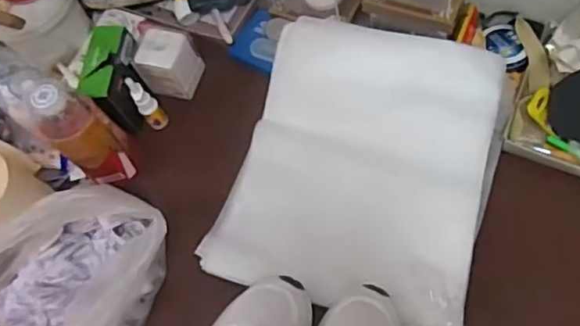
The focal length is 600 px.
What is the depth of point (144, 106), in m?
0.787
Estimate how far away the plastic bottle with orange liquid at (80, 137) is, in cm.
71.9
